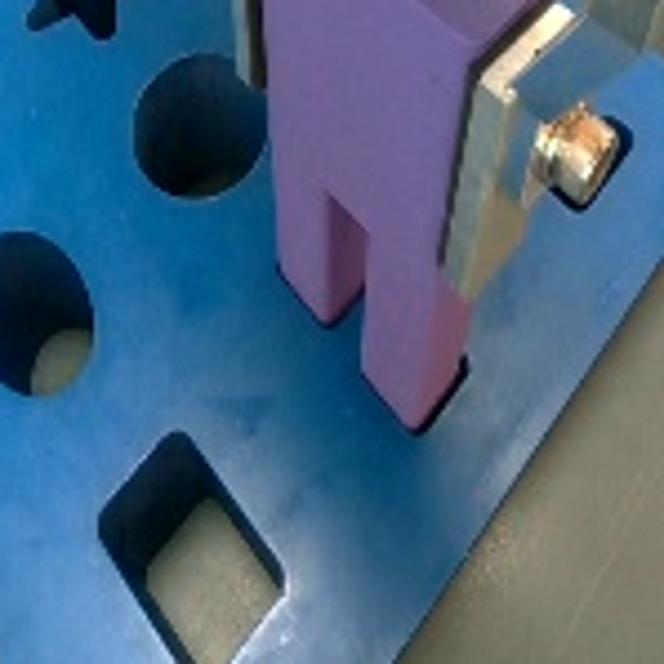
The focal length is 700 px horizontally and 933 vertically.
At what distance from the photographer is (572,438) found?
9.16 inches

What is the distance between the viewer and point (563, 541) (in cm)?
22.2

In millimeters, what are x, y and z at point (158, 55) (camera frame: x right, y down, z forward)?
(-57, -68, 225)

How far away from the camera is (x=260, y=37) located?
15.5 cm

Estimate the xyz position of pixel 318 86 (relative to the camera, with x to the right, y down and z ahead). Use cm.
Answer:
(-0.3, -3.8, 14.4)

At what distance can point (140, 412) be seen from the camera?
7.25 inches

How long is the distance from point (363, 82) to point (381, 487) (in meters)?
0.080

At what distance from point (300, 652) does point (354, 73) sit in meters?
0.099

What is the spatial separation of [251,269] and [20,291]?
0.081 metres

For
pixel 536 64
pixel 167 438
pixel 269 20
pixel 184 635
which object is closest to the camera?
pixel 536 64

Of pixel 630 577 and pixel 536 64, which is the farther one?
pixel 630 577

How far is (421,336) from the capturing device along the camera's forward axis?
16.0 cm

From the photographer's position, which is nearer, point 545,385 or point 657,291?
point 545,385

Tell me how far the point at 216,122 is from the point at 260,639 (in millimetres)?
139

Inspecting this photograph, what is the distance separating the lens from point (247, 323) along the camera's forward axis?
19.2cm

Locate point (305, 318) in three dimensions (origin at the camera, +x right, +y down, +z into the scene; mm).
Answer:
(-7, -3, 193)

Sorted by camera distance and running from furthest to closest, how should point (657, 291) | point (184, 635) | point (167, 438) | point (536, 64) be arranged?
point (657, 291)
point (184, 635)
point (167, 438)
point (536, 64)

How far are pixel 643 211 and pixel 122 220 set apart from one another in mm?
153

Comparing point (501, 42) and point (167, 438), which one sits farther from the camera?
point (167, 438)

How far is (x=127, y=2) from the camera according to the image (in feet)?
0.763

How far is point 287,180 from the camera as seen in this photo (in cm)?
17.4

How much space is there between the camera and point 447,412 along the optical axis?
0.602 feet

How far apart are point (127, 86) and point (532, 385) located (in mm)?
142
